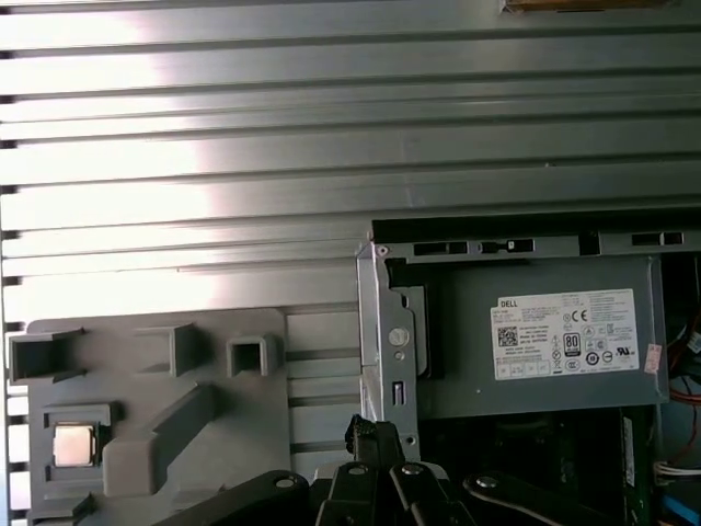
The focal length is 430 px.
Question: Is the cpu less than 8 inches from the camera? Not visible? Then just say "none".
Answer: No.

Question: Say how far the surface at (19, 460) is from the surface at (401, 426). In inches, please. Just the number.
Answer: 14.2

Question: Find a grey fixture block. Give the pixel, then the depth in inches. Not visible? Then just say "none".
Answer: (142, 362), 14.5 inches

